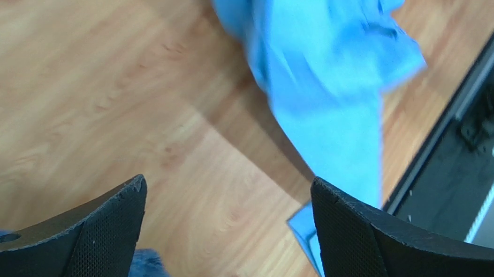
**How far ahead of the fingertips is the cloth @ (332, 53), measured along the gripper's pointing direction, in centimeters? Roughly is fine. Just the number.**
22

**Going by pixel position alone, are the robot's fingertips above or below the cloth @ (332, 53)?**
below

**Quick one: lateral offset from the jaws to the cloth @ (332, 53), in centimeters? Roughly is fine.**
right: 12

